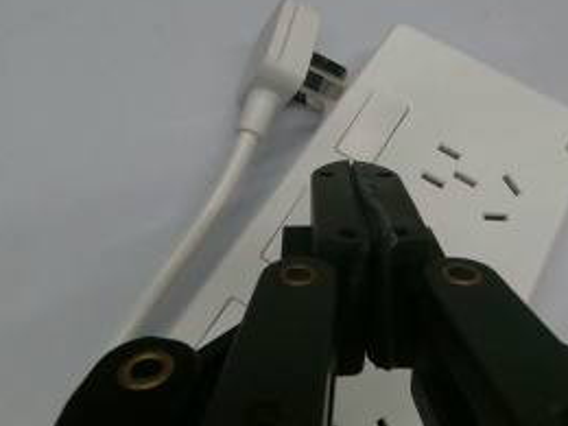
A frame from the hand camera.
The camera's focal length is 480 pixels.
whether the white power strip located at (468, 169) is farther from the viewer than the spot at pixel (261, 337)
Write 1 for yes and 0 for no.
1
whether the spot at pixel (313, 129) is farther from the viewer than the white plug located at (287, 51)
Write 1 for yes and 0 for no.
1
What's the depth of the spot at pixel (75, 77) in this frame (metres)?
0.203
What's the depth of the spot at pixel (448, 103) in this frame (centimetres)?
16.6
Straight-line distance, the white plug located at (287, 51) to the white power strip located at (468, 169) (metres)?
0.075
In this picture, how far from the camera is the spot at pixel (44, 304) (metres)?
0.170
